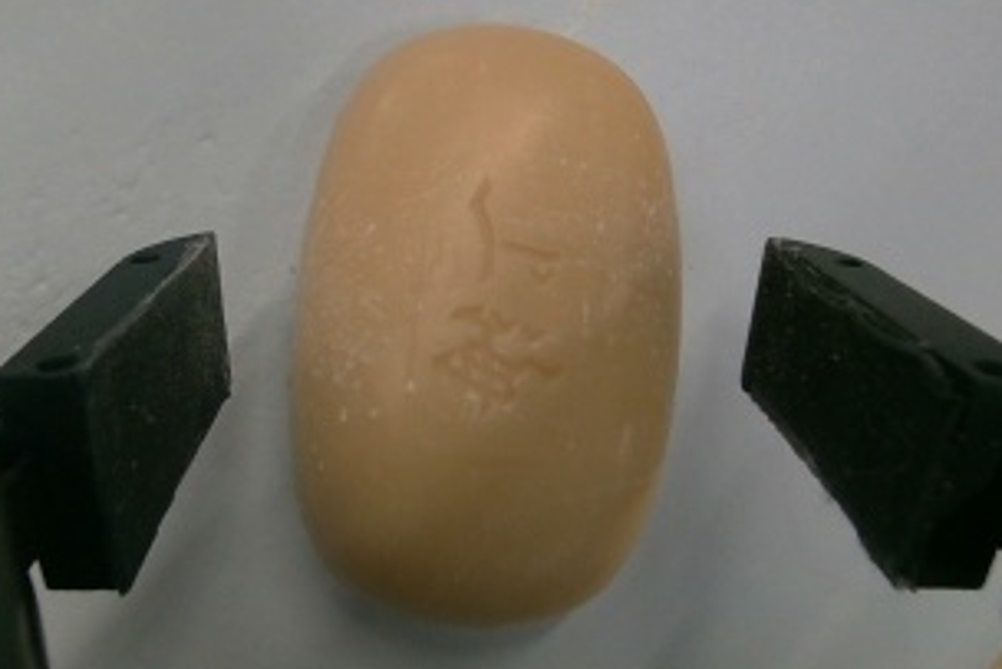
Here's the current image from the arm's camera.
Question: How wide does the tan soap measure?
A) 49 mm B) 28 mm C) 86 mm
Answer: A

Question: I'd like the real length of the tan soap, please.
A) 110 mm B) 155 mm C) 78 mm
Answer: C

Question: What's the distance from my viewpoint to the tan soap?
A) 39 mm B) 84 mm
Answer: B

